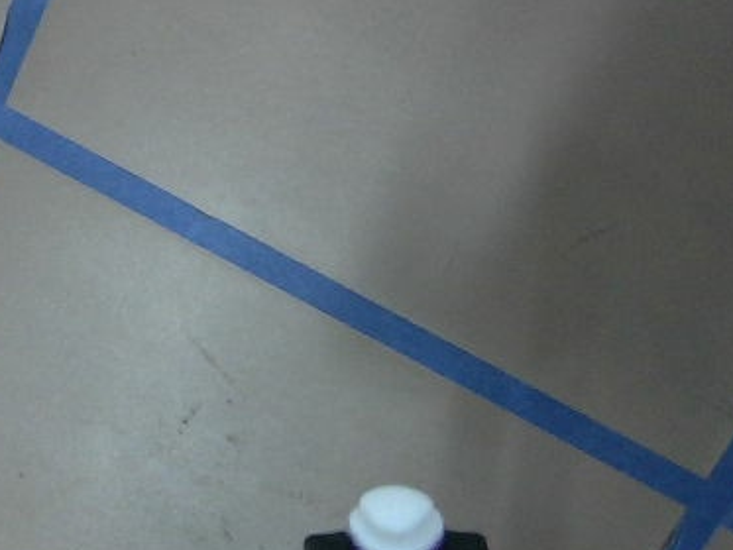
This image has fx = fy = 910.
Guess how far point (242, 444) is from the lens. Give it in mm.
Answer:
279
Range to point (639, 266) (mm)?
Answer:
261
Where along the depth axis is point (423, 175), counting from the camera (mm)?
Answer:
260
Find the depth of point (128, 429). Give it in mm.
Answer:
281
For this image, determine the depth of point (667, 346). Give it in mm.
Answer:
265
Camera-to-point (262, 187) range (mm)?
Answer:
264
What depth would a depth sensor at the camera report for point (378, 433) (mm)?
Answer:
276
